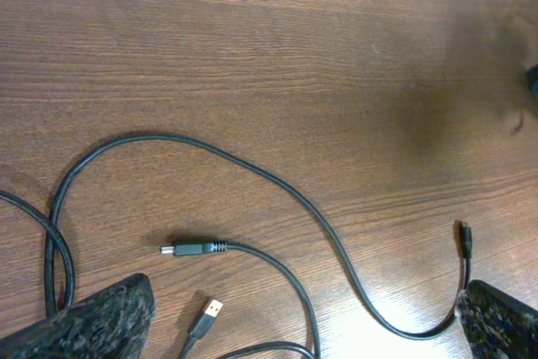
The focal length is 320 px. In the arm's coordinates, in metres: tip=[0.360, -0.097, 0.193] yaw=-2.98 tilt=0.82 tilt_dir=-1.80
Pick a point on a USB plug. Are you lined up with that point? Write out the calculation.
USB plug: pixel (209, 314)
Spot straight below the gripper: (220, 281)
Gap right in the picture ≈ -0.007 m
Gap up in the picture ≈ -0.026 m
Picture right, in the arm's axes = (cos(yaw), sin(yaw)) = (cos(-2.98), sin(-2.98)) = (-0.987, -0.161)
Picture up, in the arm's axes = (-sin(yaw), cos(yaw)) = (0.161, -0.987)
Move = gap right * picture right + gap up * picture up = -0.007 * (-0.987, -0.161) + (-0.026) * (0.161, -0.987) = (0.003, 0.027) m
Goal = tip + move = (0.360, -0.097) + (0.003, 0.027) = (0.363, -0.070) m
Distance to move = sqrt(0.003^2 + 0.027^2) = 0.027 m
Lined up (within 0.02 m)? 0.027 >= 0.02, so no
